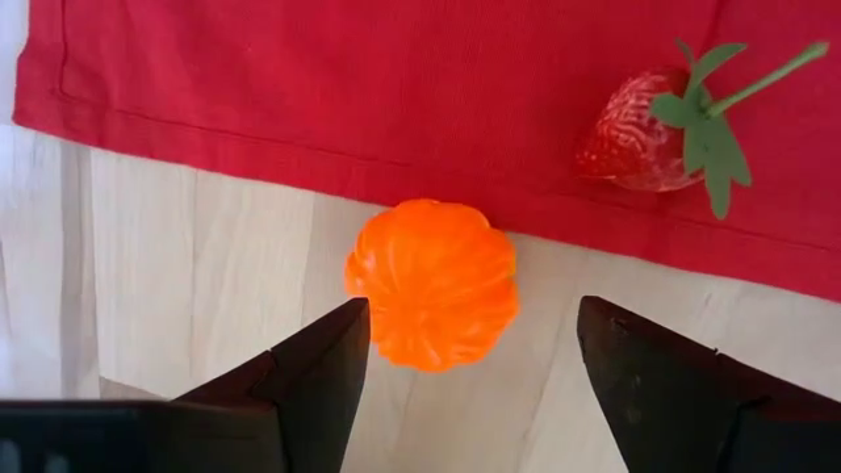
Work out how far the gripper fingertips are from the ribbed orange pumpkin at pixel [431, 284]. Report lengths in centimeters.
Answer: 1.1 cm
